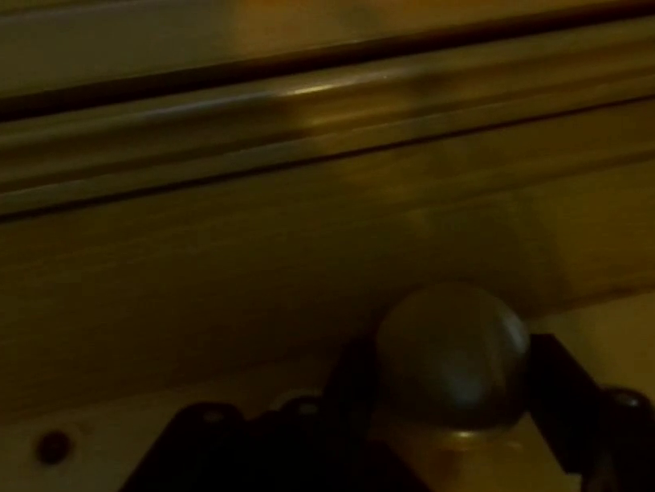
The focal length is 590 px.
> width of the glossy round knob (millimetres)? Reply in plain English.
Edge to edge, the glossy round knob spans 38 mm.
